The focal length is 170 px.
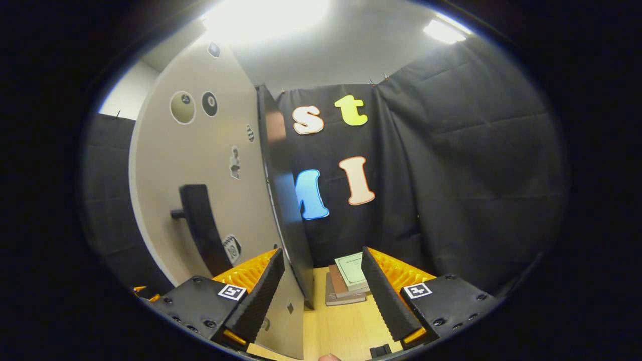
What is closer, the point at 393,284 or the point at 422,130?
the point at 393,284

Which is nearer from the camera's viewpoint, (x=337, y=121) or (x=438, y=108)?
(x=438, y=108)

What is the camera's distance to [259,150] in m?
0.366

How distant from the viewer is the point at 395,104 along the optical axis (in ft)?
2.589

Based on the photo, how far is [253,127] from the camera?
13.58 inches

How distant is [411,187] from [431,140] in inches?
12.39

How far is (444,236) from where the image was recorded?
57.8 cm

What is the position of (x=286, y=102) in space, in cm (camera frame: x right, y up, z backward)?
(-23.2, 60.6, -90.2)

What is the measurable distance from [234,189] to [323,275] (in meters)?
0.725

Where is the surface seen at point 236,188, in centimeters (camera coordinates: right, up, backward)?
(-13.5, -0.9, -23.0)

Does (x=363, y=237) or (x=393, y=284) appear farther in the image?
(x=363, y=237)

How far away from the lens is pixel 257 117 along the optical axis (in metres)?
0.377

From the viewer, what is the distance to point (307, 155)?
881mm

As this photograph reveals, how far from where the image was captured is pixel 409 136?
75.5cm

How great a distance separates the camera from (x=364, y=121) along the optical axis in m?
0.919

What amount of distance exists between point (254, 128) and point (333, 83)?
96.6 centimetres

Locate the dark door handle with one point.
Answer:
(200,225)

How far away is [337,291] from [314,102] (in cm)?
117.8
